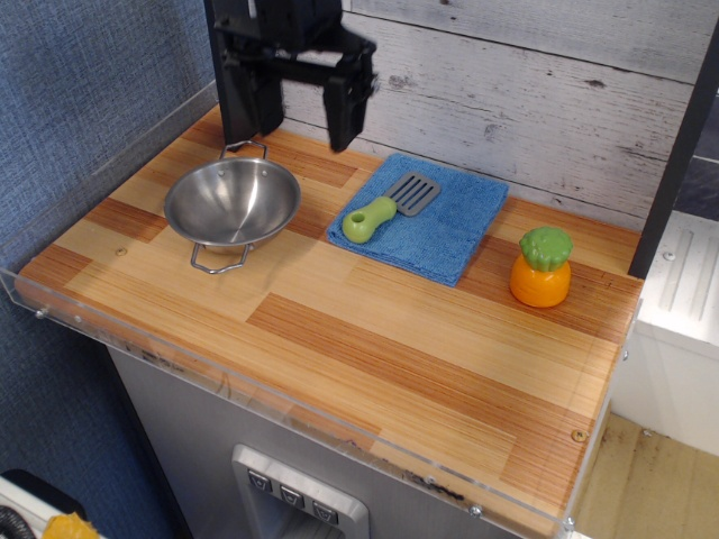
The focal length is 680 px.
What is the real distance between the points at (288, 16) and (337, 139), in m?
0.074
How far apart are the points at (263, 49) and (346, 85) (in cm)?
7.2
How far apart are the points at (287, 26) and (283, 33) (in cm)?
0.5
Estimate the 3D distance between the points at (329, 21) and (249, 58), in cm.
5.3
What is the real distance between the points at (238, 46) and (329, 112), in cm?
7.0
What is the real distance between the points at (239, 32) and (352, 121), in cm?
8.1
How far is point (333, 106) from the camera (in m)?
0.381
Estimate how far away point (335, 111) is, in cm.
38.3
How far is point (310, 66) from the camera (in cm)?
38.9
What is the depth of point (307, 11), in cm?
36.4
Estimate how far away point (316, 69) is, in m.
0.386
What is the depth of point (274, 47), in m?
0.375
